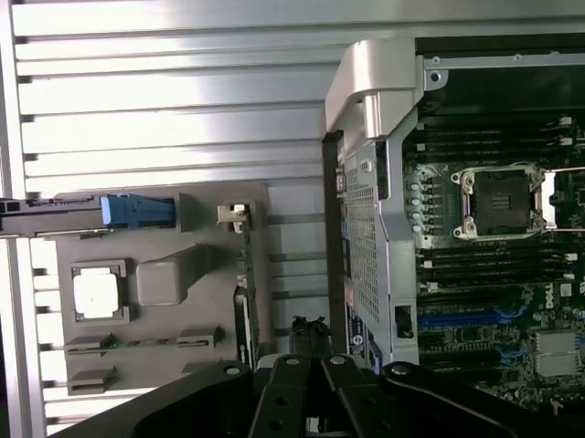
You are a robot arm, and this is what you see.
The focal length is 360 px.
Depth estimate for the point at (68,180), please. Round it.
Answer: Its depth is about 37 centimeters.
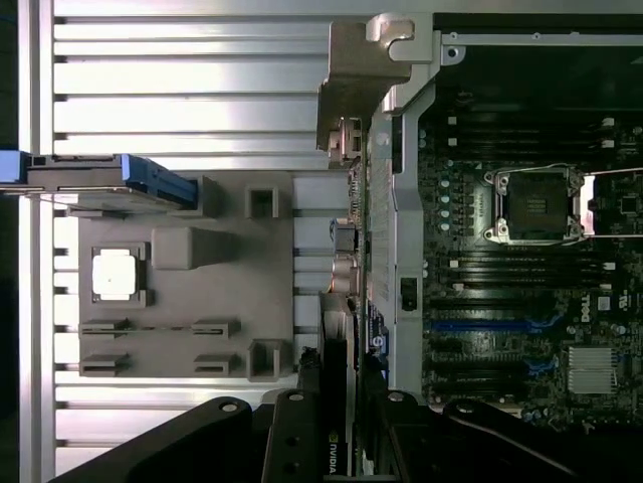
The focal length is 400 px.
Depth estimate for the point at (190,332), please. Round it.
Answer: Its depth is about 38 centimeters.
